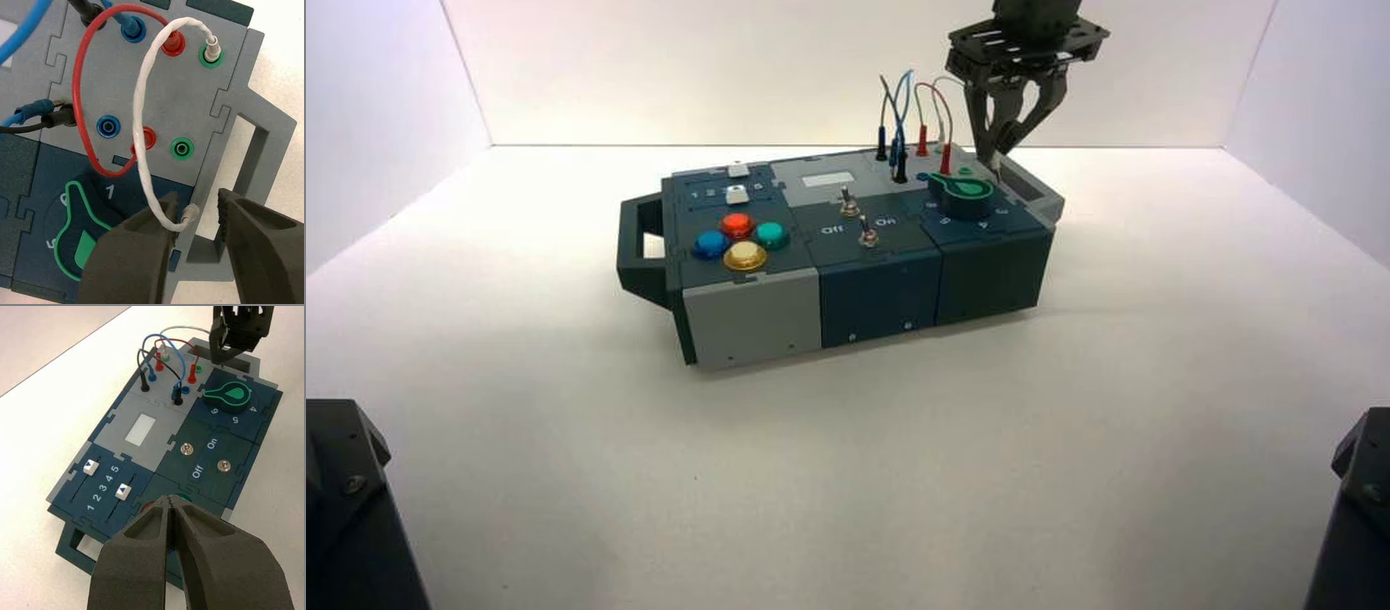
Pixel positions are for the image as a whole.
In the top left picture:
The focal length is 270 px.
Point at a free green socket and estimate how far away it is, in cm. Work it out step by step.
Position in the image: (182, 149)
Endpoints: (170, 148), (194, 148)
Apparent size = 194 - 170 = 24 px
Physical size ≈ 1.4 cm
Distance from the camera = focal length · physical size / apparent size = 270 · 1.4 / 24 = 15.8 cm
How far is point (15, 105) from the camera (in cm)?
15.8
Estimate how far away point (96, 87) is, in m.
0.157
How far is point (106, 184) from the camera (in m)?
0.169
